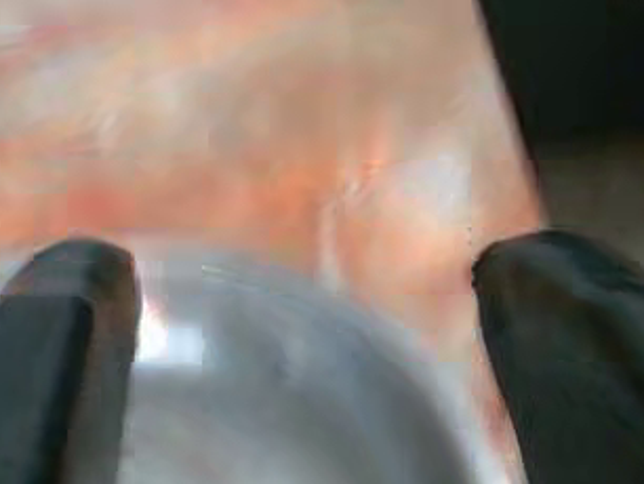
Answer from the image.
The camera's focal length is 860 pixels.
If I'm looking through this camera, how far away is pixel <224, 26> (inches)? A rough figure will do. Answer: around 20 inches
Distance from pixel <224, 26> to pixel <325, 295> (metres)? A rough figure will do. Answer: around 0.33 metres
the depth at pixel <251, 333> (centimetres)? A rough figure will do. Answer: around 22 centimetres
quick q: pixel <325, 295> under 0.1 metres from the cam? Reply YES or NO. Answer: NO
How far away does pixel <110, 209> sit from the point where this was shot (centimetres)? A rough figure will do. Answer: around 34 centimetres
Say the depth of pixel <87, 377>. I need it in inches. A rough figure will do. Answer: around 3 inches
